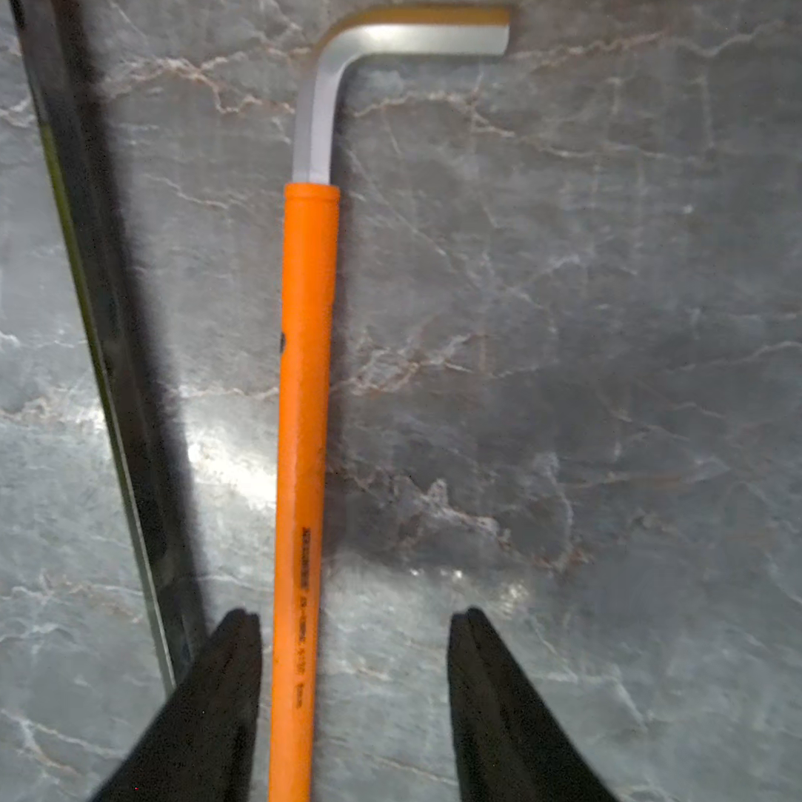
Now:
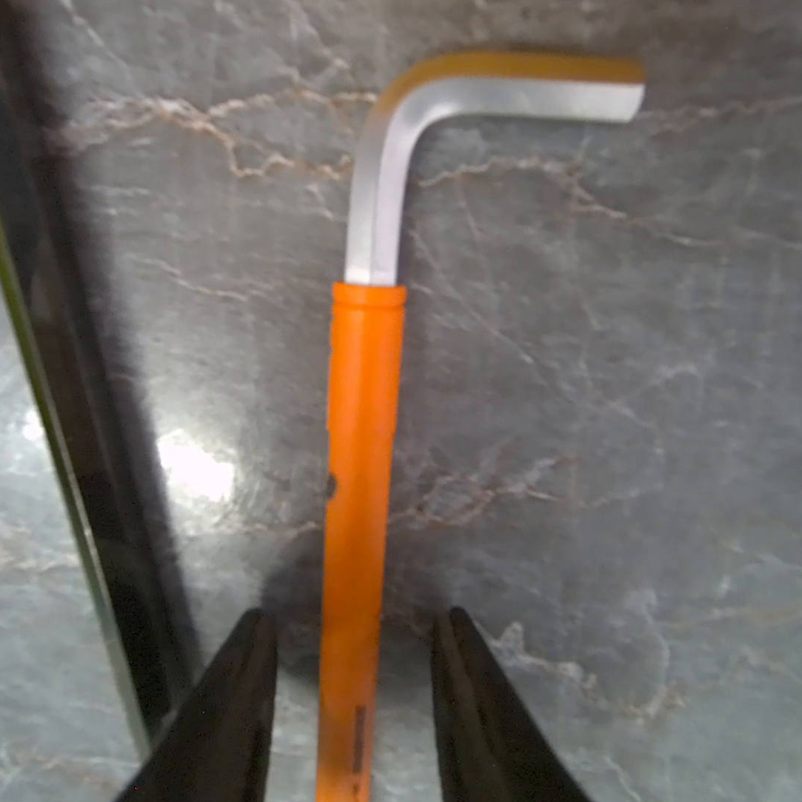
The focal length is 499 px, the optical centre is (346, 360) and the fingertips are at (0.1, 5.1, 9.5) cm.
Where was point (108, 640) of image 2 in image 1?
[122, 486]
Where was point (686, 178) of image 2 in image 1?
[562, 103]
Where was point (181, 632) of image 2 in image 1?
[176, 479]
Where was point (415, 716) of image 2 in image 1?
[360, 561]
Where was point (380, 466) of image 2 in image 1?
[321, 328]
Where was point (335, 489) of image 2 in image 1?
[285, 346]
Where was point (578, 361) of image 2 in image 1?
[482, 254]
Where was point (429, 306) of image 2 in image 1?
[363, 210]
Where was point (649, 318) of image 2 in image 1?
[538, 217]
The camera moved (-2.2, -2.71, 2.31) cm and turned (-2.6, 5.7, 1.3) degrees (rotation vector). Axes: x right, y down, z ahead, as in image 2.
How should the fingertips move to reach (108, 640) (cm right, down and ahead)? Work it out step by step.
Match in image 1: (122, 486)
Lens distortion: small
With the camera's turn undone = (122, 486) rotated by (2.6, -5.7, -1.3) degrees = (65, 474)
Shift in y = 474 − 640 = -166 px
Pixels from centre = 474 − 360 = 114 px
Depth = (focal length × move down − pixels from centre × move ahead) ÷ shift = (499 × (-2.71) − 114 × 2.31) ÷ (-166) = (-1352.29 − 263.34) ÷ (-166) = -1615.63 ÷ (-166) = 9.7 cm
Right of the camera ≈ -4.6 cm
Down from the camera ≈ 5.1 cm
From the fingertips = (right, down, depth) − fingertips = (-4.6, 5.1, 9.7) − (0.1, 5.1, 9.5) = (-4.7, 0.0, 0.2) cm
If I closed now, would that point be between the fingertips? maybe
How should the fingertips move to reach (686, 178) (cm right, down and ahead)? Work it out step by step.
Match in image 1: (562, 103)
Lens distortion: small
With the camera's turn undone = (562, 103) rotated by (2.6, -5.7, -1.3) degrees = (504, 80)
Shift in x = 504 − 686 = -182 px
Pixels from centre = 504 − 346 = 158 px
Depth = (focal length × move right − pixels from centre × move ahead) ÷ shift = (499 × (-2.2) − 158 × 2.31) ÷ (-182) = (-1097.8 − 364.98) ÷ (-182) = -1462.78 ÷ (-182) = 8.0 cm
Right of the camera ≈ 5.5 cm
Down from the camera ≈ -2.7 cm
From the fingertips = (right, down, depth) − fingertips = (5.5, -2.7, 8.0) − (0.1, 5.1, 9.5) = (5.4, -7.8, -1.5) cm
If I closed now, would that point be between the fingertips? no
